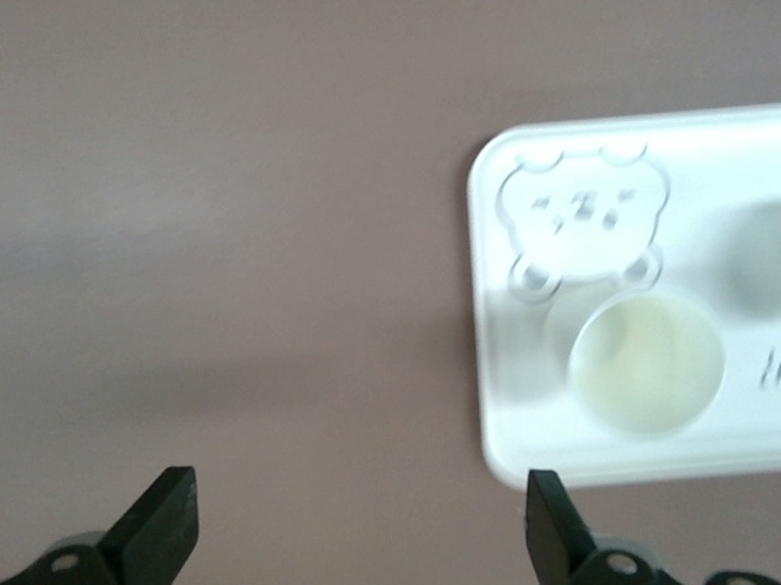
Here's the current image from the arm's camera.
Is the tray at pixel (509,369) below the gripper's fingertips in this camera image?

No.

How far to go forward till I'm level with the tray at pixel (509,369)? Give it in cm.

18.6

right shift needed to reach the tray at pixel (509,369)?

Yes.

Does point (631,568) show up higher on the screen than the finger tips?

No.

